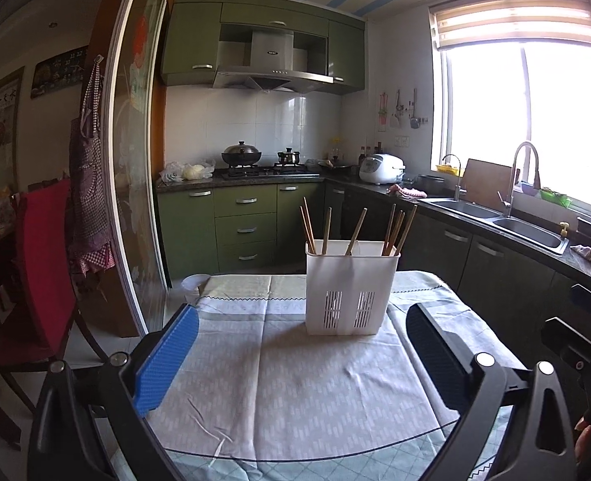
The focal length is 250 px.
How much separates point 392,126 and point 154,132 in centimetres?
187.9

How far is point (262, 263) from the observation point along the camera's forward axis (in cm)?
202.2

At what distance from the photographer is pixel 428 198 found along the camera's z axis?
49.43 inches

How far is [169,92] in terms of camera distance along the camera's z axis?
1.72 meters

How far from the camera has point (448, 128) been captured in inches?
58.33

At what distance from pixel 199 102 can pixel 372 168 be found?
1.56 m

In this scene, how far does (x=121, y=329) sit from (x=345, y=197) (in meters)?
1.72

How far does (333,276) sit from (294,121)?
222.3 centimetres

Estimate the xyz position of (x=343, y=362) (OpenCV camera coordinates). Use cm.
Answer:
(7.4, 19.2, 36.1)

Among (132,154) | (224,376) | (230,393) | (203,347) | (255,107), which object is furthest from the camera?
(255,107)

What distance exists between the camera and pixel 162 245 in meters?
1.68

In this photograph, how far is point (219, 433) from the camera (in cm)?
23.3

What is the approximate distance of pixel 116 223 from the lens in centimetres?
71.0

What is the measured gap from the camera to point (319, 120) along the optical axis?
2.34 meters

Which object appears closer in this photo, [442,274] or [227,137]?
[442,274]

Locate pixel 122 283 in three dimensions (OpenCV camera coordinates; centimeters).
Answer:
(-64.7, 16.1, 77.5)

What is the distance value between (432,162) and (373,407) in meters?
1.78

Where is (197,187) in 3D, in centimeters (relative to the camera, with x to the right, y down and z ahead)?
(-67.0, -35.7, 161.9)

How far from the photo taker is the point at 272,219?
191.6 cm

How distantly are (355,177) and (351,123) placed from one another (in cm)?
73.0

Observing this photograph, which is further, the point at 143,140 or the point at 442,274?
the point at 143,140

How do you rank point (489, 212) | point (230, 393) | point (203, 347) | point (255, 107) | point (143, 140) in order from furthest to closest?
point (255, 107) > point (143, 140) > point (489, 212) > point (203, 347) > point (230, 393)

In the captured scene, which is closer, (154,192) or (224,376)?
(224,376)
